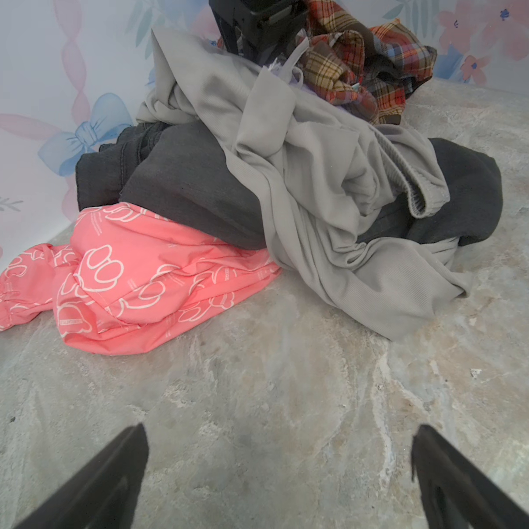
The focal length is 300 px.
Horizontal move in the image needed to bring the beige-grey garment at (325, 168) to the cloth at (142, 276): left.
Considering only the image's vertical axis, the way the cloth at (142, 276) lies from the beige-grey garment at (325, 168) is down.
